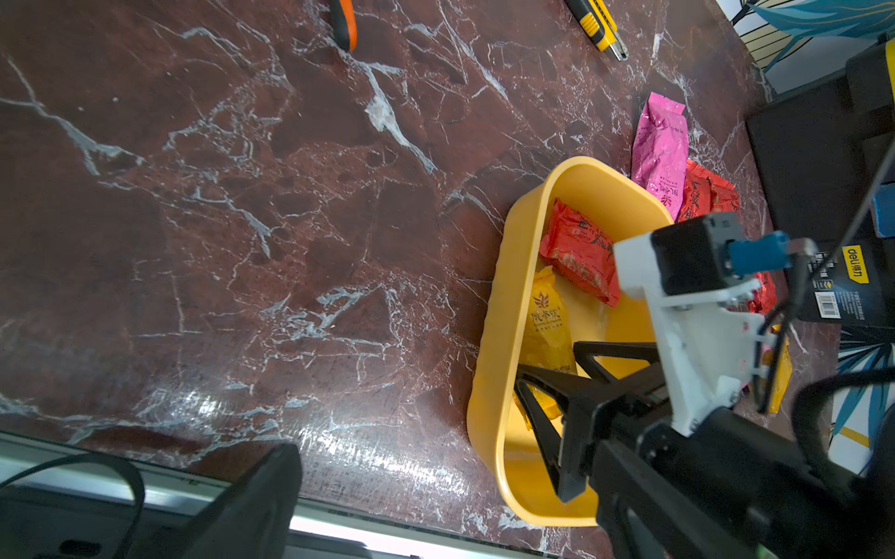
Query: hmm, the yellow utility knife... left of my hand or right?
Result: To reach the yellow utility knife, the hand has to go right.
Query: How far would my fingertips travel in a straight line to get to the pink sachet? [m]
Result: The separation between the fingertips and the pink sachet measures 0.379m.
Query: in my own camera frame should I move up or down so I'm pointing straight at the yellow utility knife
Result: Pointing the TCP at the yellow utility knife means moving it in the image up.
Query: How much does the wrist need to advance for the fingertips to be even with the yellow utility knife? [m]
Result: The approach depth from the fingertips to the yellow utility knife is about 0.337m.
